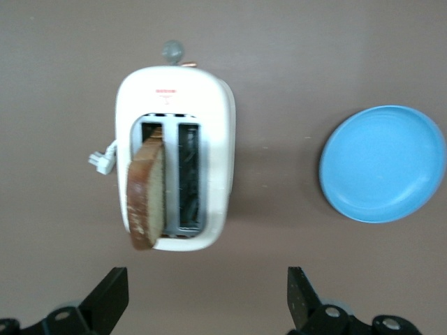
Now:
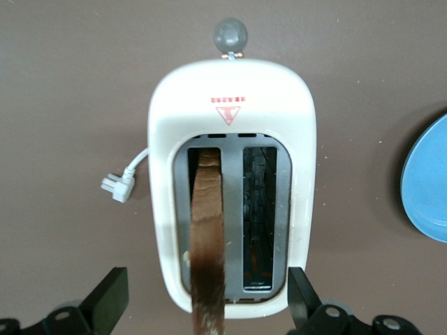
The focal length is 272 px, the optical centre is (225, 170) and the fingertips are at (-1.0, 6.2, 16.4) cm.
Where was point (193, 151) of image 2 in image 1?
[146, 126]
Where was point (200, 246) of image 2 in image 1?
[133, 171]
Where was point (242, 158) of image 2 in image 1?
[177, 131]
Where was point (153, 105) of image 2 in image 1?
[119, 94]
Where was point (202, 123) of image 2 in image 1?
[150, 105]
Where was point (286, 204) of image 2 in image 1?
[206, 164]
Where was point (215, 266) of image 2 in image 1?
[140, 183]
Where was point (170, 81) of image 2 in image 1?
[131, 78]
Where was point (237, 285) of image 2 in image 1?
[174, 224]
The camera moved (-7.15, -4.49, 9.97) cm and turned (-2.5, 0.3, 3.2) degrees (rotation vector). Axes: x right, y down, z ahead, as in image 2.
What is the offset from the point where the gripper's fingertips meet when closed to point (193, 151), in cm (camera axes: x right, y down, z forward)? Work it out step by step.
In image 1: (146, 126)
Lens distortion: small
Without the rotation = (146, 126) rotated by (2.5, -0.3, -3.2) degrees = (141, 118)
Parallax in x = 141 - 193 = -52 px
Pixels from centre = 141 - 225 = -84 px
Depth = (focal length · move right - pixels from centre · move ahead) / parallax = (272 · (-7.15) - (-84) · 9.97) / (-52) = (-1944.8 - (-837.48)) / (-52) = -1107.32 / (-52) = 21.3 cm
Right of the camera = (x - centre x) · depth / focal length = (193 - 225) · 21.3 / 272 = -2.5 cm
Down from the camera = (y - centre y) · depth / focal length = (151 - 170) · 21.3 / 272 = -1.5 cm
Offset = (right, down, depth) - fingertips = (-2.5, -1.5, 21.3) - (-1.0, 6.2, 16.4) = (-1.5, -7.7, 4.9) cm
Between the fingers? no
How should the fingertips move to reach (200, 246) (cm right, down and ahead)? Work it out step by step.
In image 1: (133, 171)
Lens distortion: small
Without the rotation = (133, 171) rotated by (2.5, -0.3, -3.2) degrees = (131, 164)
Parallax in y = 164 - 246 = -82 px
Pixels from centre = 164 - 170 = -6 px
Depth = (focal length · move down - pixels from centre · move ahead) / parallax = (272 · (-4.49) - (-6) · 9.97) / (-82) = (-1221.28 - (-59.82)) / (-82) = -1161.46 / (-82) = 14.2 cm
Right of the camera = (x - centre x) · depth / focal length = (200 - 225) · 14.2 / 272 = -1.3 cm
Down from the camera = (y - centre y) · depth / focal length = (246 - 170) · 14.2 / 272 = 4.0 cm
Offset = (right, down, depth) - fingertips = (-1.3, 4.0, 14.2) - (-1.0, 6.2, 16.4) = (-0.3, -2.2, -2.2) cm
Between the fingers? no
